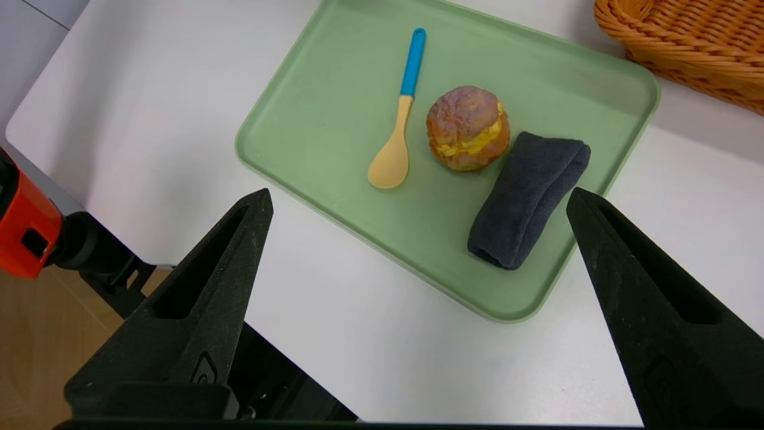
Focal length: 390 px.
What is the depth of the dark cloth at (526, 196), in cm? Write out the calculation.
Real size ≈ 5.4 cm
Opposite edges: (497, 178), (551, 213)
Size in the image = √((551 − 497)² + (213 − 178)²) = 64 px
Depth = focal length × real size ÷ size in the image = 390 × 5.4 ÷ 64 = 32.9 cm
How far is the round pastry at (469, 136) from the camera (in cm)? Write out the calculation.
Real size ≈ 7.5 cm
Opposite edges: (462, 87), (474, 169)
Size in the image = √((474 − 462)² + (169 − 87)²) = 83 px
Depth = focal length × real size ÷ size in the image = 390 × 7.5 ÷ 83 = 35.2 cm
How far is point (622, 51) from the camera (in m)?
0.37
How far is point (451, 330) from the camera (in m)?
0.35
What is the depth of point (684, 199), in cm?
32.8
